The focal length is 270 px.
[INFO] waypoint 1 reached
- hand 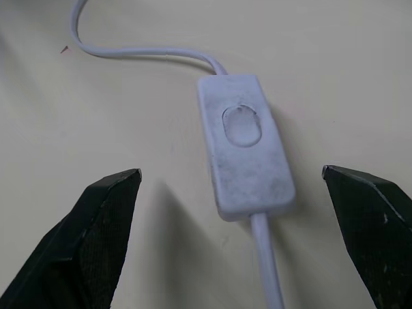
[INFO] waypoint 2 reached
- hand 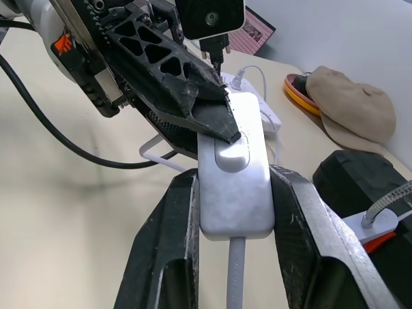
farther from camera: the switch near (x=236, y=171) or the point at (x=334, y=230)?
the switch near (x=236, y=171)
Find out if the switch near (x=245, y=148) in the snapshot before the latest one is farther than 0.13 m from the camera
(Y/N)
N
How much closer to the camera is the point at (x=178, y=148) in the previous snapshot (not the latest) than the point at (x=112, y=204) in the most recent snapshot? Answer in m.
0.125 m
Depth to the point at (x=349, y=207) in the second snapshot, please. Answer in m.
about 0.350 m
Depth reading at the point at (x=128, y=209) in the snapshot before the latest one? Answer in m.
about 0.087 m
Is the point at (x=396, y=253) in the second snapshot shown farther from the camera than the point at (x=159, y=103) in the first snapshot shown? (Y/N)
Y
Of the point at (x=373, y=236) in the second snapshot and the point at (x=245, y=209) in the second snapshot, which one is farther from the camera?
the point at (x=373, y=236) in the second snapshot
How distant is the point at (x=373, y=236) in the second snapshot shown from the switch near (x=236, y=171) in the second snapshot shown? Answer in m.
about 0.267 m
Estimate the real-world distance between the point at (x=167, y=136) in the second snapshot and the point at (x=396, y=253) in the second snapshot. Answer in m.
about 0.303 m
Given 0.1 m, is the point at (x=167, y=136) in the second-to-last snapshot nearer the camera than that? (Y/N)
N
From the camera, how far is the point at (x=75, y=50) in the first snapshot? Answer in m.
about 0.181 m
